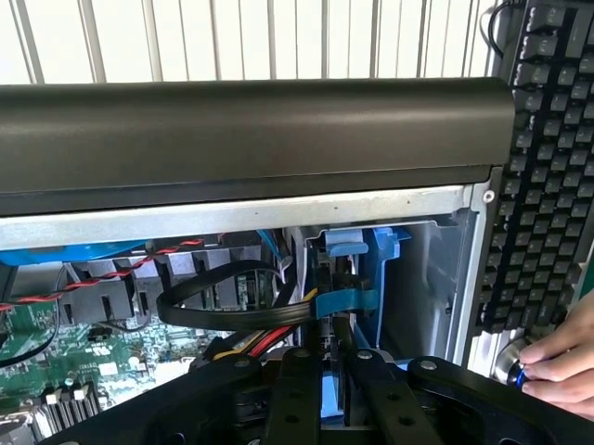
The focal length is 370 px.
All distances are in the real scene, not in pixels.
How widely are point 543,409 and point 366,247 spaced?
8.1cm

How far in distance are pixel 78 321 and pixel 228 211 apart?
146mm

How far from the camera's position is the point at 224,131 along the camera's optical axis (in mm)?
115

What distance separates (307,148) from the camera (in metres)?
0.122

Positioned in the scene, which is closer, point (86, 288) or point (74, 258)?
point (74, 258)

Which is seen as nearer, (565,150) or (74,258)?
(74,258)

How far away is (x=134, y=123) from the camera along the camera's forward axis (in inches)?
4.36

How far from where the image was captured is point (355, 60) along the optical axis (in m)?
0.282

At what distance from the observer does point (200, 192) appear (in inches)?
4.77

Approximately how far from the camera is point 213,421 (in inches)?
3.72

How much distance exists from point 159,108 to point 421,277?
0.520 ft

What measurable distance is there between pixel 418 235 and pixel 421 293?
0.034 meters

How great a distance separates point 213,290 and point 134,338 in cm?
13.3

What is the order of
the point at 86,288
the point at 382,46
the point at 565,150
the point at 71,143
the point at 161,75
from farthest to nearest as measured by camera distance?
the point at 565,150 → the point at 382,46 → the point at 161,75 → the point at 86,288 → the point at 71,143

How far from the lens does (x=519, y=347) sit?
0.415 m

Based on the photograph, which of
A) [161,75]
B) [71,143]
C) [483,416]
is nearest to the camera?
[483,416]

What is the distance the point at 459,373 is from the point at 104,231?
0.383 feet

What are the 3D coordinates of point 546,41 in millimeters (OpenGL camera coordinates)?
(181, 135, -262)

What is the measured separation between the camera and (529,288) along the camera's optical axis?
0.348 m

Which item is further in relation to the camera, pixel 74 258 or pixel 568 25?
pixel 568 25

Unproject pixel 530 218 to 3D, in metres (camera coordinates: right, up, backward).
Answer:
(0.204, 0.007, -0.316)

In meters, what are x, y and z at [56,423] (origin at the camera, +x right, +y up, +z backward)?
(-0.211, -0.173, -0.317)

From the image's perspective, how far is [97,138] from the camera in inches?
4.31
